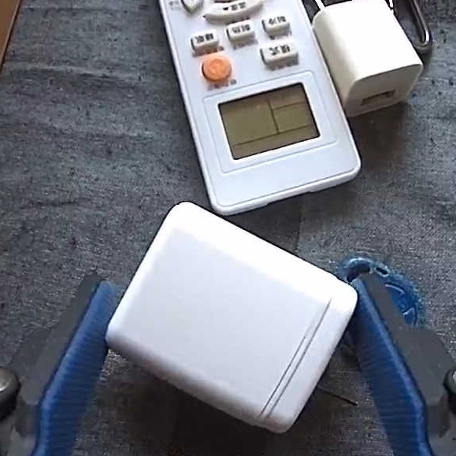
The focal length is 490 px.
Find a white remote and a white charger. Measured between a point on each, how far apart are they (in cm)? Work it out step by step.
White remote: at (257, 87), depth ≈ 15.0 cm
White charger: at (222, 314), depth ≈ 10.3 cm
Gap across the image ≈ 5.7 cm
Depth gap = 15.0 - 10.3 = 4.7 cm
Total distance = √(gap across the image² + depth gap²) = √(5.7² + 4.7²) = 7.4 cm
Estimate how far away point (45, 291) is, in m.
0.143
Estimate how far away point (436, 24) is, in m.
0.168
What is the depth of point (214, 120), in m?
0.148
